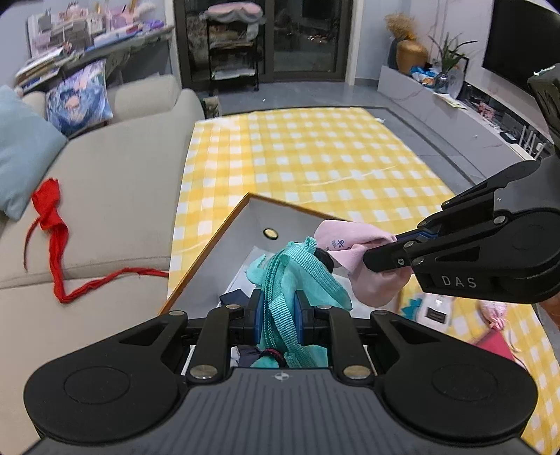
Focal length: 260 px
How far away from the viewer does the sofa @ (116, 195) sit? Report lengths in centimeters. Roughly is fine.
51 cm or so.
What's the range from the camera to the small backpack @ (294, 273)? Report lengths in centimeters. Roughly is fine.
I'd say 15 cm.
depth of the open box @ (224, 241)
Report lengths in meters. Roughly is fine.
0.32 m from the camera.
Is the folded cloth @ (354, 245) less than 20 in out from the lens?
Yes
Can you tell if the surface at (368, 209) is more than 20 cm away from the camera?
Yes
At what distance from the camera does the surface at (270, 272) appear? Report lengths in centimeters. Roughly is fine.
Looks like 15 cm.
